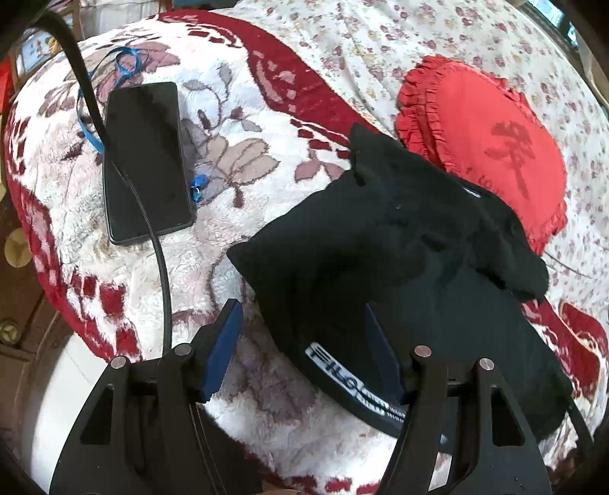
### Range to the spot at pixel (380, 243), in metres? Just the number.
0.161

### Depth of the phone at pixel (146, 163) from the viewer, in metres? Just the number.
0.155

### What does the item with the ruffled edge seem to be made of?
Red fabric

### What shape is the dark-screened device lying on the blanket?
It is a rectangle with rounded corners.

### Given pixel (272, 164) and pixel (209, 349), return the one farther from the camera.
pixel (272, 164)

### Report the depth value at the spot at pixel (353, 385). In metres, please. Just the number.
0.124

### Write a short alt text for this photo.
A two-jawed gripper reaches over a bed with a patterned blanket, a black garment, a phone and a red ruffled cushion.

